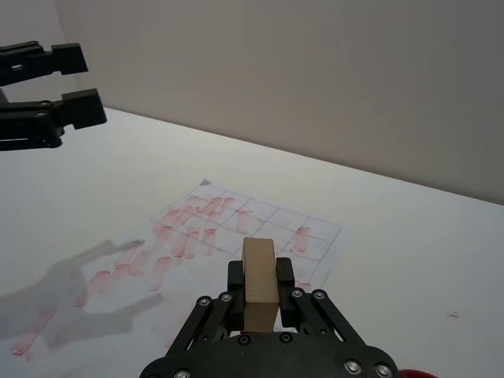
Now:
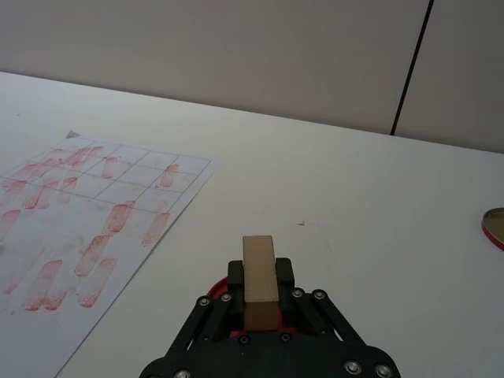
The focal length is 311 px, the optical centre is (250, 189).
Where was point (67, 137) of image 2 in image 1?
[200, 184]
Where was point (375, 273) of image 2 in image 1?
out of view
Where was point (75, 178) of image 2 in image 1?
[214, 230]
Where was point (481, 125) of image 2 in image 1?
out of view
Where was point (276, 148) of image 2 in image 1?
[409, 221]
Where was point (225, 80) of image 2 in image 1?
[350, 141]
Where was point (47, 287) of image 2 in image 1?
hidden
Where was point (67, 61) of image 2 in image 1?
[197, 110]
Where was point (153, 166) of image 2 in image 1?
[284, 226]
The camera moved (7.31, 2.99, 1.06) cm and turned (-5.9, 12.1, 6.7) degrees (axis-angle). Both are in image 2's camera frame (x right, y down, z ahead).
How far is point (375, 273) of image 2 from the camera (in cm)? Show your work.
Same point in image 1: out of view, so can't triangulate
Depth ≈ 22.9 cm
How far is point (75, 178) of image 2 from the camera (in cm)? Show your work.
Same point in image 1: (214, 230)
Lens distortion: small
With the camera's turn undone = (214, 230) rotated by (5.9, -12.1, -6.7) degrees = (149, 207)
Parallax in x = 149 - 75 = 74 px
Pixels from centre = 149 - 250 = -101 px
Depth = (focal length · move right - pixels from centre · move ahead) / parallax = (311 · 7.31 - (-101) · 1.06) / 74 = (2273.41 - (-107.06)) / 74 = 2380.47 / 74 = 32.2 cm
